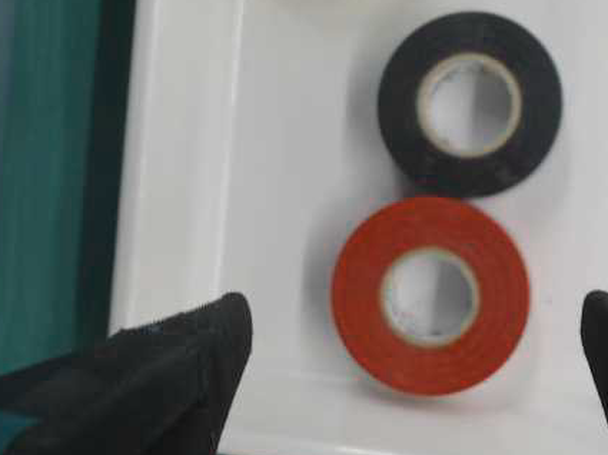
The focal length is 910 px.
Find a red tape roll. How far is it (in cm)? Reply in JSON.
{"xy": [448, 228], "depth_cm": 33.0}
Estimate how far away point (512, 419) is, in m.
0.350
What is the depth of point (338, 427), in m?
0.331
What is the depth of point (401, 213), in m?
0.334
